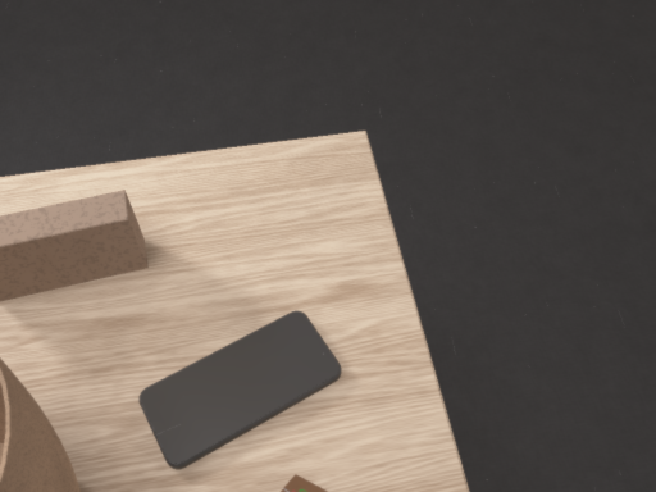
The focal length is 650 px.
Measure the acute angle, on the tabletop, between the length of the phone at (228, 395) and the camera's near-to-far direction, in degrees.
60 deg

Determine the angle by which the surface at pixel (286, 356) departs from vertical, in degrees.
90 deg

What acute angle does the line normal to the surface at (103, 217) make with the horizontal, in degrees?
88 deg

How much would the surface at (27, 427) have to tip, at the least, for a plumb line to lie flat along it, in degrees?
1 deg

